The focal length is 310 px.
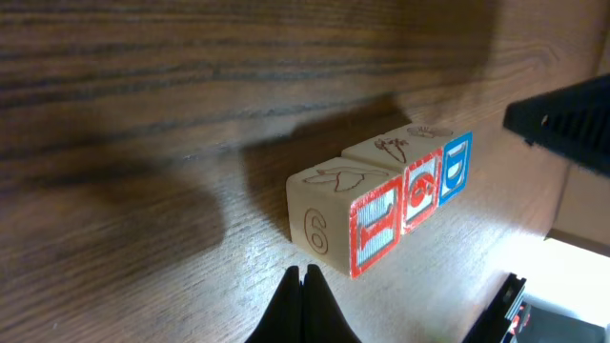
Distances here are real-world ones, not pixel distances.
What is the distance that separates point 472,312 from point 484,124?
0.816 feet

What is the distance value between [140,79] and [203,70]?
1.7 centimetres

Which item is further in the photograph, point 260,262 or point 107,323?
point 260,262

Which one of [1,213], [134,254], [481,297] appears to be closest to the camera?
[1,213]

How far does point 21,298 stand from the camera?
0.07m

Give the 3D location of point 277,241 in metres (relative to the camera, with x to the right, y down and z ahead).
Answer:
(-0.011, 0.028, 0.123)

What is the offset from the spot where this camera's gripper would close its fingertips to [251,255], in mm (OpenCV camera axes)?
(-20, -2, 20)

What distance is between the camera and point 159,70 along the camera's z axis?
0.263 feet

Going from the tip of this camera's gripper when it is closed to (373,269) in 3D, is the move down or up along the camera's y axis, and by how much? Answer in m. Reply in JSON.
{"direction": "down", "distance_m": 0.023}

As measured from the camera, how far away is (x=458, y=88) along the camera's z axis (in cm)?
20.1

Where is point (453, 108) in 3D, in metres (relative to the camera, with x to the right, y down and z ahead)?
(0.097, -0.042, 0.203)

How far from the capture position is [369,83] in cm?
13.9

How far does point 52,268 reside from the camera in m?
0.07

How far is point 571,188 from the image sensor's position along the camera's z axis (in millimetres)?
677

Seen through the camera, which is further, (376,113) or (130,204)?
(376,113)

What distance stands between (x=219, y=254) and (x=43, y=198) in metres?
0.05

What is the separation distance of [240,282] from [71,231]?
5.8cm

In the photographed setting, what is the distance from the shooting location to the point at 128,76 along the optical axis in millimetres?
76

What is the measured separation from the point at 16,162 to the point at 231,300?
77 mm

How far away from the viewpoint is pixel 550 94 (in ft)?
0.55

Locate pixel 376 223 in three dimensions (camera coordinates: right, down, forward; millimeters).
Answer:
(24, 18, 108)

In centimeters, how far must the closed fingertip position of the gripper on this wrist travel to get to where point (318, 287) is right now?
2.0

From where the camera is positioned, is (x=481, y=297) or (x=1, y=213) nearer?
(x=1, y=213)

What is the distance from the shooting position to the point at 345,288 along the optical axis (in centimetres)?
16.4

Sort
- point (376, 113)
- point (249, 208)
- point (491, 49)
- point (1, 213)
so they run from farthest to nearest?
point (491, 49), point (376, 113), point (249, 208), point (1, 213)

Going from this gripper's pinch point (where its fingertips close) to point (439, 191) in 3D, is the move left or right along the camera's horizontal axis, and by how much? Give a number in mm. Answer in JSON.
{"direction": "right", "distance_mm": 61}
